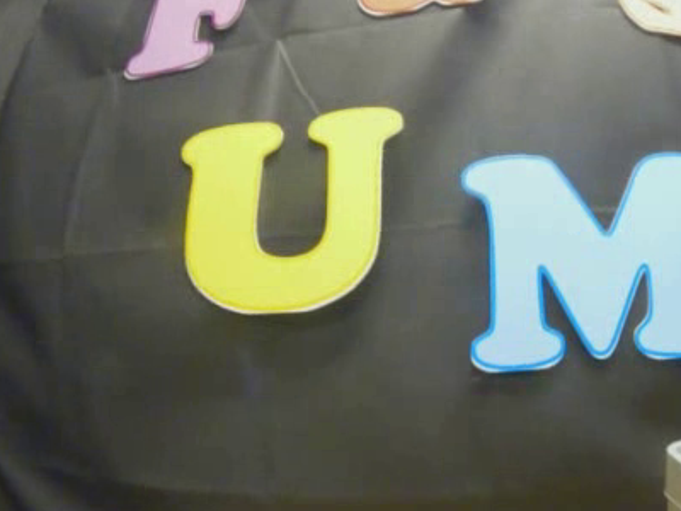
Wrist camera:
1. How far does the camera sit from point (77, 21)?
114.2cm
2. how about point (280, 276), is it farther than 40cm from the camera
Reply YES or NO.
YES
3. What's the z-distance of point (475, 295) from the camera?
77.2cm
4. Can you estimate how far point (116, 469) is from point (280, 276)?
48.5cm
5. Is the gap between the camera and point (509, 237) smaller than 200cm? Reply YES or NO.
YES
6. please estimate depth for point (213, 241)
87.2cm
